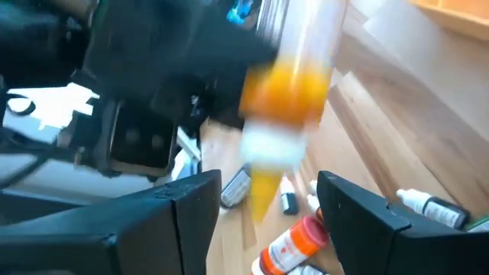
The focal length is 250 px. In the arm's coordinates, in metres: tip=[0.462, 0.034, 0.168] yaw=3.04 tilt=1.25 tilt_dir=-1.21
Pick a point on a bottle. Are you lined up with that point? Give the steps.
Bottle: at (429, 205)
Where the gripper would land, going straight down: (272, 179)
Gap right in the image: about 0.011 m
Gap up in the image: about 0.021 m (measured in the arm's xy plane; from this camera angle, the point appears below the landing spot)
Image right, in the arm's axes = (cos(yaw), sin(yaw)) = (cos(3.04), sin(3.04)) = (-0.995, 0.101)
Image up, in the arm's axes = (-sin(yaw), cos(yaw)) = (-0.101, -0.995)
Move = gap right * image right + gap up * image up = 0.011 * (-0.995, 0.101) + 0.021 * (-0.101, -0.995) = (-0.013, -0.020) m
New position = tip + move = (0.462, 0.034) + (-0.013, -0.020) = (0.449, 0.014) m
Length of the move = sqrt((-0.013)^2 + (-0.020)^2) = 0.024 m
Lined up (within 0.02 m)? 0.024 >= 0.02, so no
